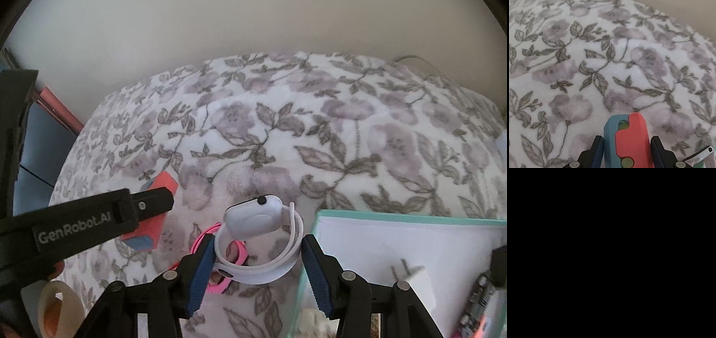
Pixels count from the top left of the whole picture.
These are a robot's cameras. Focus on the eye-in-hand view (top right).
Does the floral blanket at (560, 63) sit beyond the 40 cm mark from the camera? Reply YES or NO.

NO.

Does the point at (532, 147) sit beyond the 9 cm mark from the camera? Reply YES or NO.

YES.

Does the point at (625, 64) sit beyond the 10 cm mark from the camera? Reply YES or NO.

YES.

